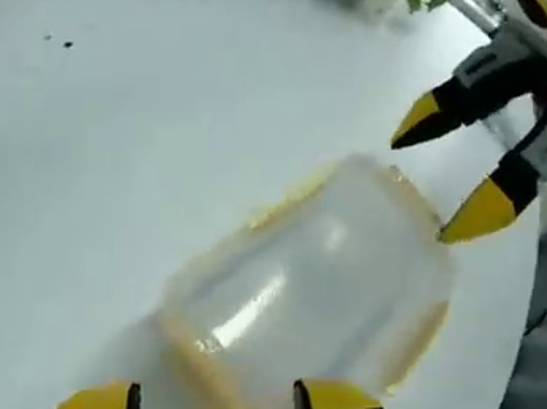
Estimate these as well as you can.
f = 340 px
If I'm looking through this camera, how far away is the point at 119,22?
33.3 cm

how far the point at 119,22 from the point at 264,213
29.7 cm

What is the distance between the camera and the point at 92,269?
18.8 cm

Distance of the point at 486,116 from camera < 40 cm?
yep

